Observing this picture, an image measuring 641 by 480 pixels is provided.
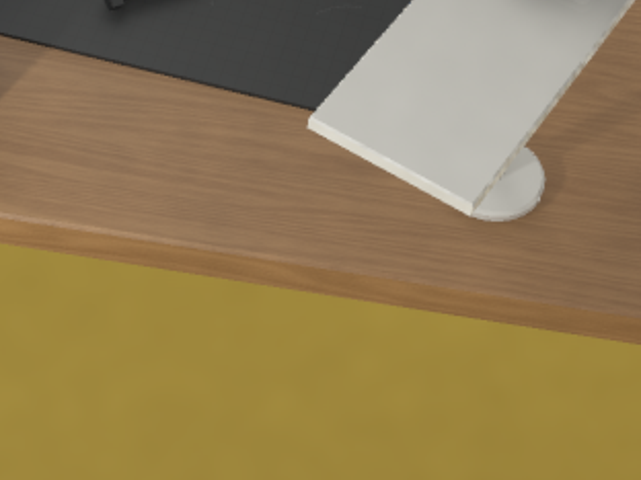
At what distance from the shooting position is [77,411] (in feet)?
5.96

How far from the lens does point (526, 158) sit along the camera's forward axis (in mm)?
935

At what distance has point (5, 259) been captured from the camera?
1921 mm

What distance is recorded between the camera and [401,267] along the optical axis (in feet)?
2.94
